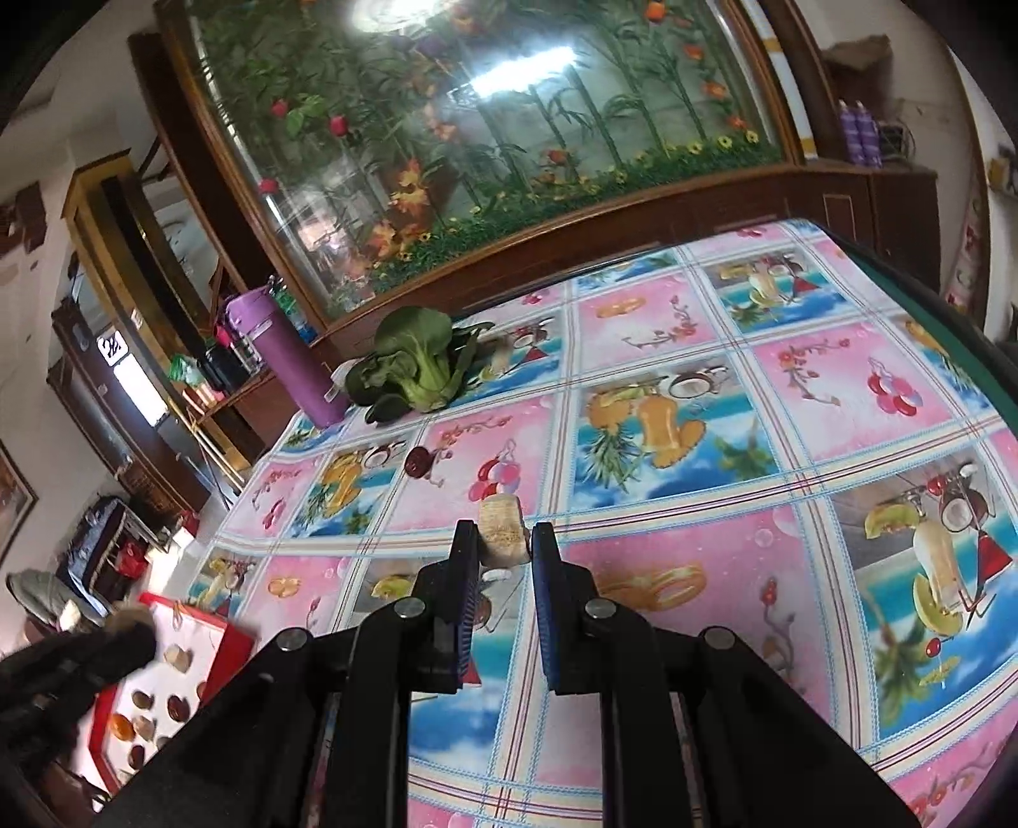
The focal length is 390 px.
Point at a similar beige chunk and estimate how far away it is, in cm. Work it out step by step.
Position in the image: (503, 532)
Edge pixels: (496, 493), (508, 569)
Span in the image = sqrt((508 - 496)^2 + (569 - 493)^2) = 77 px
True span: about 2.4 cm
Distance from the camera = focal length * true span / span in the image = 390 * 2.4 / 77 = 12.2 cm
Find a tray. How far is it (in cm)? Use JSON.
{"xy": [236, 644], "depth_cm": 22.2}
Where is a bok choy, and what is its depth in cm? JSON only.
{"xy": [414, 370], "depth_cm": 36.1}
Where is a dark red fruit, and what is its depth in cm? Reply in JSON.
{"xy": [417, 462], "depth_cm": 31.1}
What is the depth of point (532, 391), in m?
0.34
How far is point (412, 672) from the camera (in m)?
0.07
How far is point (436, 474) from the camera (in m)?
0.31
